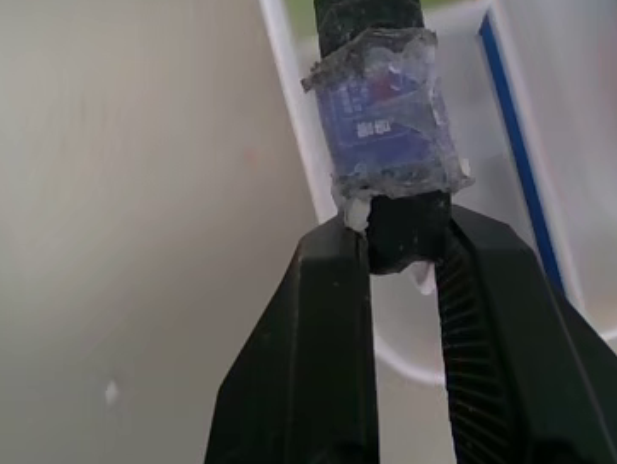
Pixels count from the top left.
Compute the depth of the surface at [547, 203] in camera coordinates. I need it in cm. That's 12.7 centimetres.
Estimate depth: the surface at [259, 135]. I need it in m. Looks like 0.137 metres.
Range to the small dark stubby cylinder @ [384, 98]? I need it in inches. 3.5 inches, roughly.
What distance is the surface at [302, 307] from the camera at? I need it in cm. Around 7.3 centimetres.
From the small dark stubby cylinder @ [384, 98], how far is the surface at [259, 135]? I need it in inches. Estimated: 2.0 inches.
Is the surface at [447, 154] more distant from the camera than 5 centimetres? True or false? true
